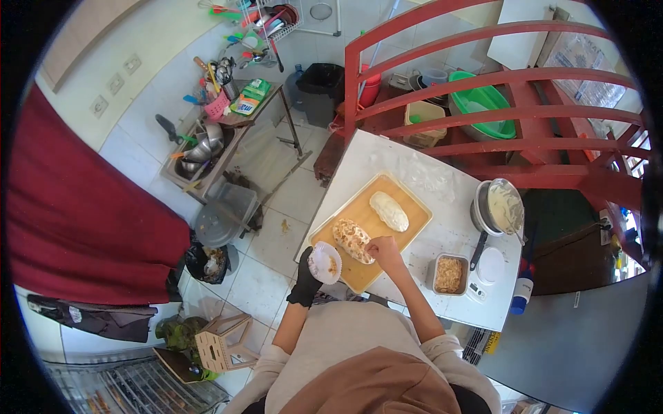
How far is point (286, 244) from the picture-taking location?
143.9cm

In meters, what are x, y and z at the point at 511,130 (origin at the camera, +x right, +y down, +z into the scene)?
(0.760, -0.341, 0.604)

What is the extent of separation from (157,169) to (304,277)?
97.4cm

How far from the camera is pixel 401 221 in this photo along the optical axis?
23.90 inches

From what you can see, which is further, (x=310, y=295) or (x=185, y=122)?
(x=185, y=122)

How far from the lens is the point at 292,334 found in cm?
40.7

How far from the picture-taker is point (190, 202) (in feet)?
3.750

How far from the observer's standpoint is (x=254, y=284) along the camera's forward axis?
133.4 cm

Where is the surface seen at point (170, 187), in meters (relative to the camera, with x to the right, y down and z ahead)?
(-0.914, -0.132, 0.951)

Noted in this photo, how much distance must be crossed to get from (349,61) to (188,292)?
5.848 feet

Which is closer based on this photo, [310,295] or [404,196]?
[310,295]

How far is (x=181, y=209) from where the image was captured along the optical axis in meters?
1.095

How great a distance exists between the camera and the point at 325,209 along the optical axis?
0.656 meters

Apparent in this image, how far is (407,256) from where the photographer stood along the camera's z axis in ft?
1.993

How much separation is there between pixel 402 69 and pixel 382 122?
44.6 cm

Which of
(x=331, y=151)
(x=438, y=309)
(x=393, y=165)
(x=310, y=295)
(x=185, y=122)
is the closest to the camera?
(x=310, y=295)

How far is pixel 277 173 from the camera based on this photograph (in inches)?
57.23

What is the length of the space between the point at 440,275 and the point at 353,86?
0.672 m

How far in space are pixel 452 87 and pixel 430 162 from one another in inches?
11.27

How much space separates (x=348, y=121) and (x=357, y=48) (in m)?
0.328

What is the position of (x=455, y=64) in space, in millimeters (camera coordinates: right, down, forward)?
(791, -935, 942)

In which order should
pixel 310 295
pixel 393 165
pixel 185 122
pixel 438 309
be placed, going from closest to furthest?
pixel 310 295 < pixel 438 309 < pixel 393 165 < pixel 185 122

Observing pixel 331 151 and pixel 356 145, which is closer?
pixel 356 145
